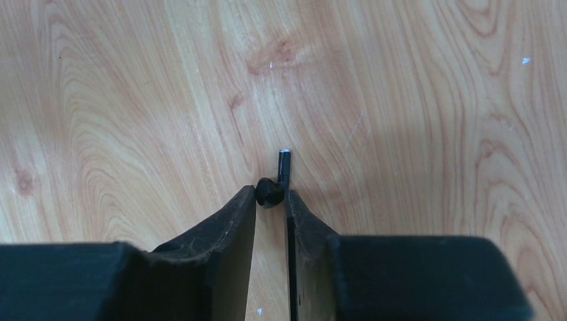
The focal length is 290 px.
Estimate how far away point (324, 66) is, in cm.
14.5
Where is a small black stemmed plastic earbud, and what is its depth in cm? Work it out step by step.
Pixel: (270, 190)
Edges: (264, 206), (287, 149)
Size in the image = sqrt((287 - 264)**2 + (206 - 149)**2) = 61 px
True size ~ 3.2 cm
Distance = focal length * true size / size in the image = 290 * 3.2 / 61 = 15.2 cm
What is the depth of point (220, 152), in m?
0.156
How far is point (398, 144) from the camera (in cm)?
14.3
